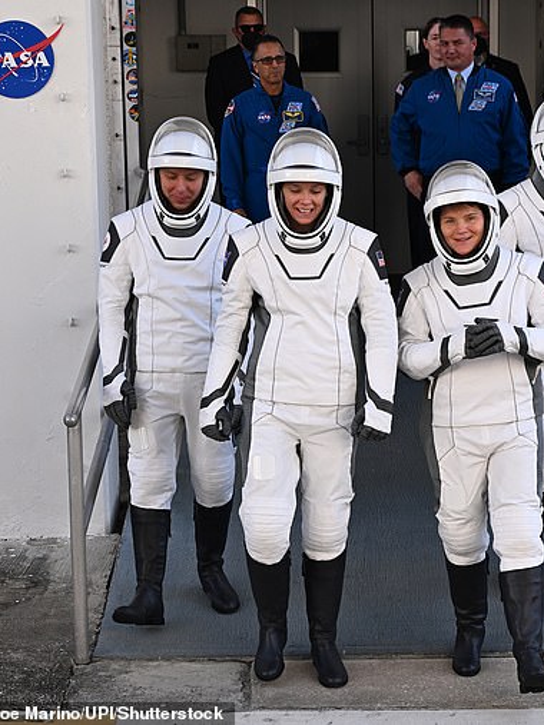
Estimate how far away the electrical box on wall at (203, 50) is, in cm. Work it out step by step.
Endpoints: (173, 46), (227, 46)
Real size ≈ 33.2 cm
Apparent size = 227 - 173 = 54 px
Focal length ≈ 1580 px
Distance = focal length * real size / apparent size = 1580 * 33.2 / 54 = 971.4 cm
